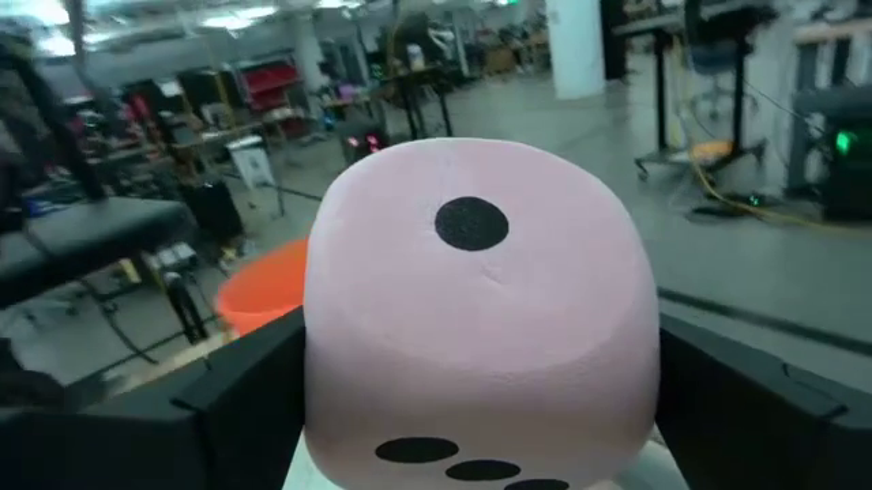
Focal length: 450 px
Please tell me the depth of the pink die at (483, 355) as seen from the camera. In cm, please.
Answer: 7.4 cm
